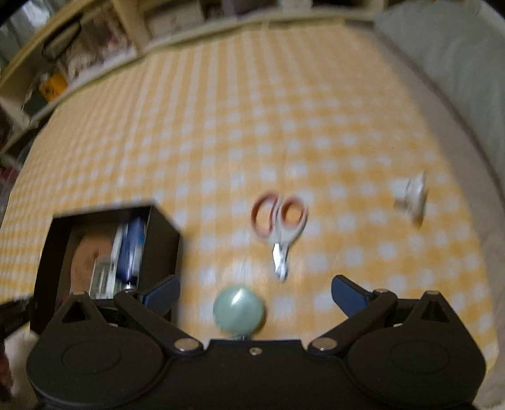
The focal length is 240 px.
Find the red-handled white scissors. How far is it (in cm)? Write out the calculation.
Location: (281, 232)
Edges: (251, 225), (294, 241)
Span in the image = sqrt((294 - 251)**2 + (241 - 225)**2) = 46 px
Actual span ~ 5.1 cm
Depth = focal length * actual span / span in the image = 240 * 5.1 / 46 = 26.6 cm
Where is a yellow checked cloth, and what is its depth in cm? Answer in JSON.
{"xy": [211, 124], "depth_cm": 34.0}
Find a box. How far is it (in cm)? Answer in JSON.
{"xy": [67, 229], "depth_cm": 26.9}
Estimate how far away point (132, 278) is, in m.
0.207
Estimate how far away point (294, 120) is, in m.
0.315
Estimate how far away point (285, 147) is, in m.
0.298
